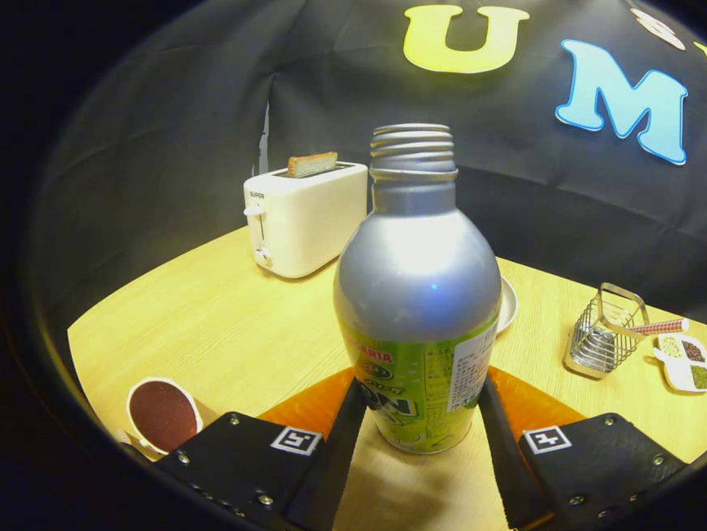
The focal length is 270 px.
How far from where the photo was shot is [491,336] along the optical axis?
0.277ft

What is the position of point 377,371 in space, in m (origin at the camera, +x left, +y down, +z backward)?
(-0.007, 0.044, -0.091)

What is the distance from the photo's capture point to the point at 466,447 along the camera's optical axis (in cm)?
16.5

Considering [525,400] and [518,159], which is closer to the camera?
[525,400]

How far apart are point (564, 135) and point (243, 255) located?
0.706 meters

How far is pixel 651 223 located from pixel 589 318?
36.8 centimetres

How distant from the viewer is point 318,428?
0.087 metres

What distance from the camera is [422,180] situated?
0.241 ft

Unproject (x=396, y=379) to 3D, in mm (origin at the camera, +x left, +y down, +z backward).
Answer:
(-13, 47, -88)

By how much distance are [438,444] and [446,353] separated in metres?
0.100

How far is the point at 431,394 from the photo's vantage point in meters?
0.089

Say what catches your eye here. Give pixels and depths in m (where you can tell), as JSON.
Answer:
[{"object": "wire basket", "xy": [604, 333]}, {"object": "pale round coaster-like disc", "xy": [507, 303]}, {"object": "small white dish", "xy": [684, 362]}, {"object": "white cup", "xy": [163, 413]}, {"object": "wooden table", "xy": [237, 329], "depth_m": 0.330}, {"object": "silver bottle", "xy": [416, 288], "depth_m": 0.073}]

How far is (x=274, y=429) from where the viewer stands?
0.078 m

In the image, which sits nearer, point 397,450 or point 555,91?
point 397,450

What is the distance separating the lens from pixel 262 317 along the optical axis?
1.147 feet

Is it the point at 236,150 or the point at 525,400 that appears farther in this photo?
the point at 236,150

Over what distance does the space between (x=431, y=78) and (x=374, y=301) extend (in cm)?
66.2

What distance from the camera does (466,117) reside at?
1.521 feet
